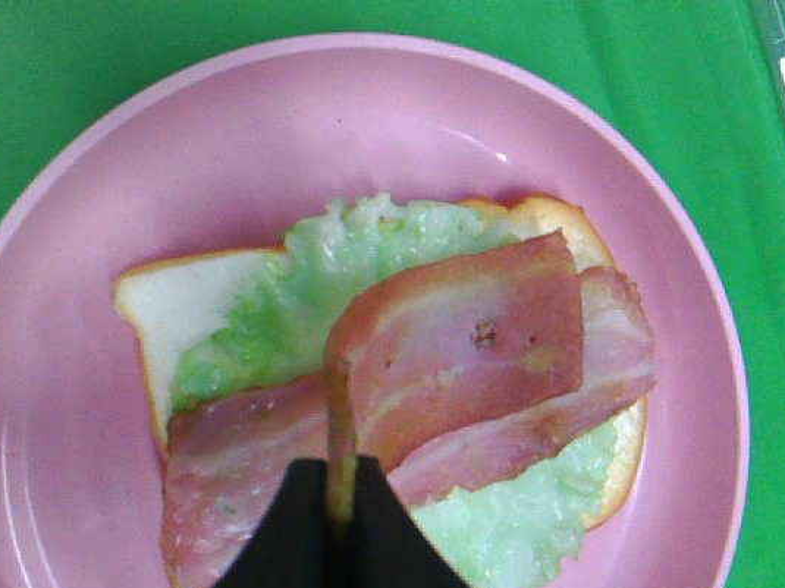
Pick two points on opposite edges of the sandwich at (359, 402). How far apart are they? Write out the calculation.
True size ≈ 13.4 cm
Endpoints: (149, 401), (645, 405)
Apparent size = sqrt((645 - 149)^2 + (405 - 401)^2) = 496 px
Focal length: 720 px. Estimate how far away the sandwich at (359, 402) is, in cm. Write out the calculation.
Distance = focal length * true size / apparent size = 720 * 13.4 / 496 = 19.5 cm
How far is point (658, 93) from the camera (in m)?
0.23
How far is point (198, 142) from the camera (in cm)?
18.1
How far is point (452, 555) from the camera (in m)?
0.19
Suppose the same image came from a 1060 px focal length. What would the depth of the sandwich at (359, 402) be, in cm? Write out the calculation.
Distance = focal length * true size / apparent size = 1060 * 13.4 / 496 = 28.6 cm
